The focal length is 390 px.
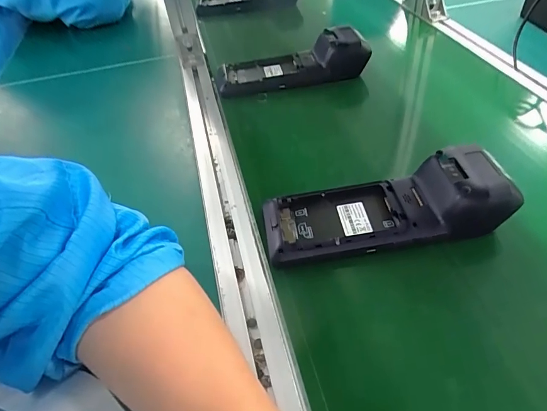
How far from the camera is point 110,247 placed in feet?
0.856

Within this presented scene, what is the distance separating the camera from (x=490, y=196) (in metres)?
0.309

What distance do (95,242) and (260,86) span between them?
358 mm

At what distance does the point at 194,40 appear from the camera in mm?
627

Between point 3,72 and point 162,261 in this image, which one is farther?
point 3,72

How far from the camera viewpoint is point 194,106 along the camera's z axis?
1.806 ft

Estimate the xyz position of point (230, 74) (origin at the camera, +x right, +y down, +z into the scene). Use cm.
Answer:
(-6.1, -18.9, 56.6)

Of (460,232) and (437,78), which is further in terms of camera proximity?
(437,78)

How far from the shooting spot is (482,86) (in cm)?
71.0

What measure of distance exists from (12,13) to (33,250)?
0.728 meters

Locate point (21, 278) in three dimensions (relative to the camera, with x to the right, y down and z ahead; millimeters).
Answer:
(-142, 42, 230)

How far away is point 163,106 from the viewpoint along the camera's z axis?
567 millimetres

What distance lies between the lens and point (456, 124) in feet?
2.581

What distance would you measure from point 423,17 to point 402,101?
196 millimetres

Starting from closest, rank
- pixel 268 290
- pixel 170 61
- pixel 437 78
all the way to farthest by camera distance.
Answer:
pixel 268 290, pixel 170 61, pixel 437 78

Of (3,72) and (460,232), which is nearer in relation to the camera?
(460,232)

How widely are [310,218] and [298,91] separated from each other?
255 millimetres

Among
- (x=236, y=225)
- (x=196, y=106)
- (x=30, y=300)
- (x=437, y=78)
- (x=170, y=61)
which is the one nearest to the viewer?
(x=30, y=300)

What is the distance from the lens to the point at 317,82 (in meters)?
0.562

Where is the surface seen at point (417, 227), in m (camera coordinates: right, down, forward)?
(0.128, 0.019, 0.336)

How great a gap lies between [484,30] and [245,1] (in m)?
0.447

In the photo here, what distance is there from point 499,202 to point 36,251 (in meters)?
0.336

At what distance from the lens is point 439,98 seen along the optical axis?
75.0cm
